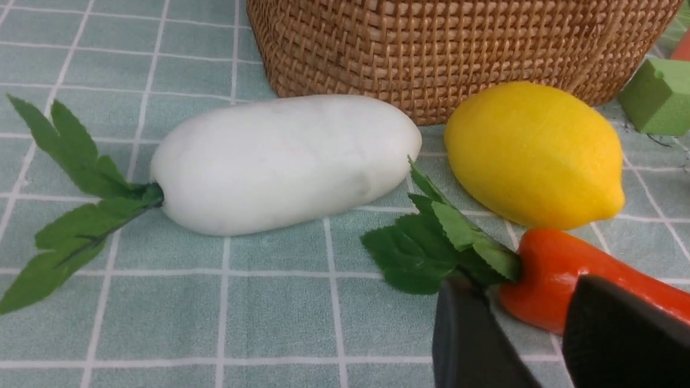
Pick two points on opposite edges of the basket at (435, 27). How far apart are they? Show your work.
Physical size: about 24.6 cm
Edge pixels: (255, 40), (656, 40)
Size in pixels = 656 - 255 = 401 px
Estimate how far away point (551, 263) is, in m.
0.218
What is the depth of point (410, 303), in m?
0.237
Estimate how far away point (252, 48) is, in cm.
35.5
